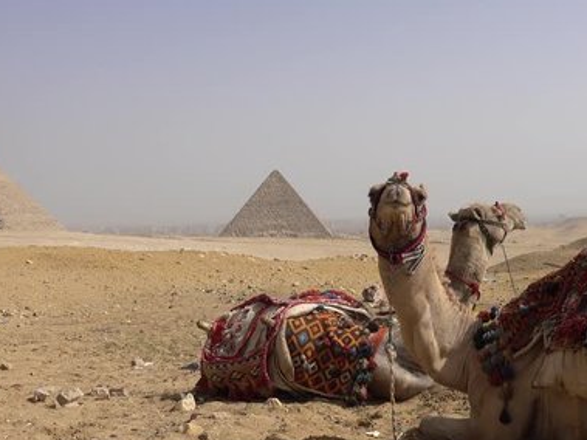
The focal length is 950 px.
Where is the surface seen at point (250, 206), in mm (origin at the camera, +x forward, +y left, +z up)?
(59730, 2687, 816)

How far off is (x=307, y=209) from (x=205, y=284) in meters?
42.0

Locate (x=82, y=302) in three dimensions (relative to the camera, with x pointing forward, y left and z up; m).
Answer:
(13.88, 3.02, -1.19)

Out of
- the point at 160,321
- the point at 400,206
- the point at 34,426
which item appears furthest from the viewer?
the point at 160,321

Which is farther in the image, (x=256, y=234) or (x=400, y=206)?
(x=256, y=234)

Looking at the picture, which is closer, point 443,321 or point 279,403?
point 443,321

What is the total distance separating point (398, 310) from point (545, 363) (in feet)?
2.61

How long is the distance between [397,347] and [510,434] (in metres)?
1.95

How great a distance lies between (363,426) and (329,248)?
4176 cm

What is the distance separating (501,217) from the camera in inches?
219

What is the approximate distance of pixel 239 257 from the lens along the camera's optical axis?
22474 mm

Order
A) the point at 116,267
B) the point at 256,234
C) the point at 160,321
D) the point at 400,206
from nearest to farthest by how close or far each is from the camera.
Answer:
the point at 400,206 → the point at 160,321 → the point at 116,267 → the point at 256,234

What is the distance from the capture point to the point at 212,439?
5.38m

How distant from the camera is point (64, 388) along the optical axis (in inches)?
286

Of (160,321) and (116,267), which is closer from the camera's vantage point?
(160,321)

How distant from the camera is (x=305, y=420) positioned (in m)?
5.93

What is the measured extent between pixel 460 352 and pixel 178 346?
5.17 metres

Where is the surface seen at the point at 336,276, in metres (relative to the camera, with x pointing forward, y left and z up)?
(18.97, -0.87, -1.13)

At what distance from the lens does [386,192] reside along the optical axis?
4457 millimetres

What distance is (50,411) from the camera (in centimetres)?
631

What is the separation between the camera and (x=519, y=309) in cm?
478

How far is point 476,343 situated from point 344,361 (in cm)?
168

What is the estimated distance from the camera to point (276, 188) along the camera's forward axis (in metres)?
60.1
